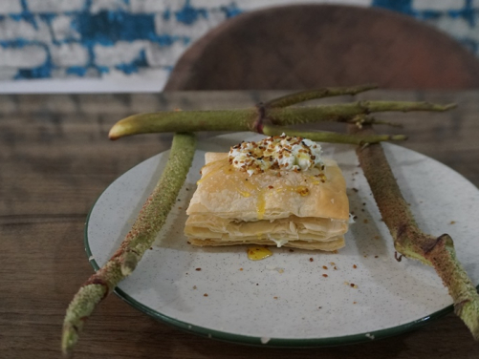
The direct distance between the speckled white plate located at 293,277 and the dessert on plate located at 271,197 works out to 5.1cm.
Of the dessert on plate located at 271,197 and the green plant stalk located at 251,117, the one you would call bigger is the green plant stalk.
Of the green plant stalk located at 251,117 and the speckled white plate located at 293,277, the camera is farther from the green plant stalk.
